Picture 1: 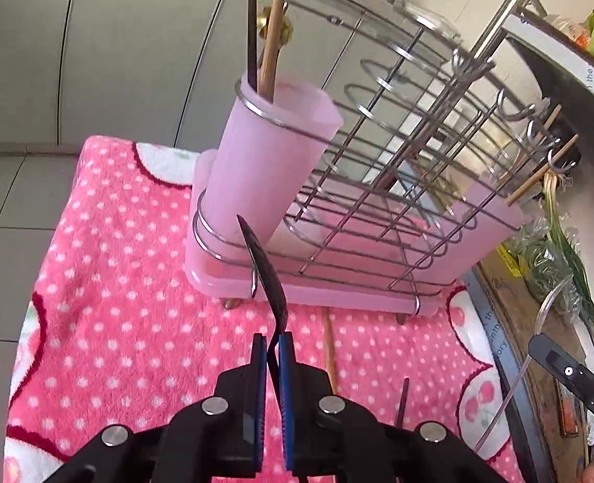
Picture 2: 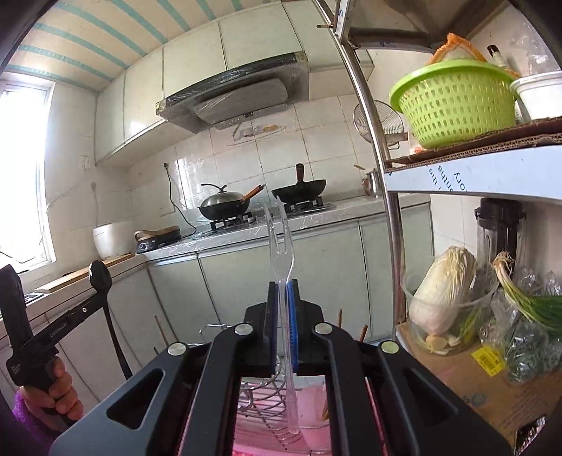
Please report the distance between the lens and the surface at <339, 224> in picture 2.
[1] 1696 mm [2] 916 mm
[2] 916 mm
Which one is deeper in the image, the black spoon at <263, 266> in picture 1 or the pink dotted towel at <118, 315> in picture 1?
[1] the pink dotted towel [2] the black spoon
[1] the pink dotted towel
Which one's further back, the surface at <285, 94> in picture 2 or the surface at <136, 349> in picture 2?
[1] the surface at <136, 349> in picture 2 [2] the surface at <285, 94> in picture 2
[2] the surface at <285, 94> in picture 2
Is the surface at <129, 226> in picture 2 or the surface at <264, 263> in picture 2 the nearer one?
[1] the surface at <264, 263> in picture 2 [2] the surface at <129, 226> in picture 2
[1] the surface at <264, 263> in picture 2
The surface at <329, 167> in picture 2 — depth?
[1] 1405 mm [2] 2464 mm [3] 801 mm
[1] 1405 mm
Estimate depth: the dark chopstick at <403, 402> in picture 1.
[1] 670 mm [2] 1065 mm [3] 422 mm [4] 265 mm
[4] 265 mm
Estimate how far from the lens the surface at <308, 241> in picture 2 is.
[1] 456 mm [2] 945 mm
[2] 945 mm
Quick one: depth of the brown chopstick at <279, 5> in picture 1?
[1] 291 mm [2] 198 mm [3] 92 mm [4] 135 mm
[4] 135 mm
